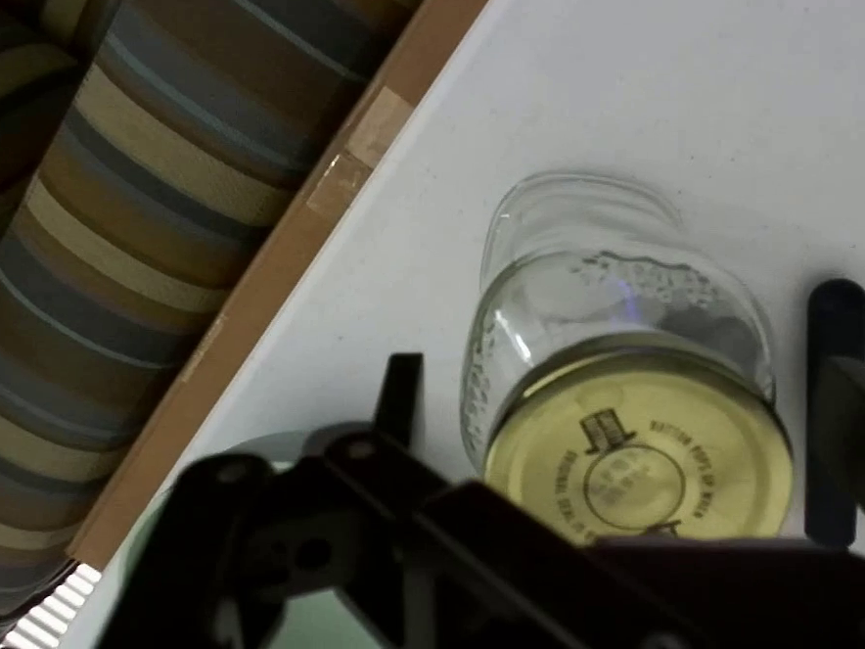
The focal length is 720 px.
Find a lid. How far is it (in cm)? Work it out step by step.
Pixel: (640, 449)
Opposite edges: (490, 449), (786, 441)
Apparent size = √((786 - 490)² + (449 - 441)²) = 296 px
Real size ≈ 6.3 cm
Distance from the camera = focal length · real size / apparent size = 720 · 6.3 / 296 = 15.3 cm
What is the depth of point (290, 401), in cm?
35.0
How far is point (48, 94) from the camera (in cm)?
48.6
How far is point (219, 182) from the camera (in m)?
0.374
